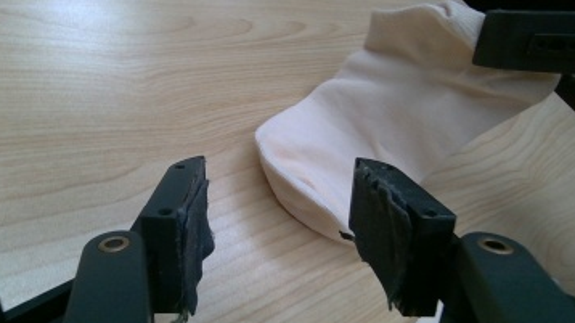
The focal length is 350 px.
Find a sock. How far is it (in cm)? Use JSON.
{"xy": [407, 103], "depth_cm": 18.5}
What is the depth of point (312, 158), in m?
0.18
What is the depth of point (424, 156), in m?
0.19
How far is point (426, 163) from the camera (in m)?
0.19
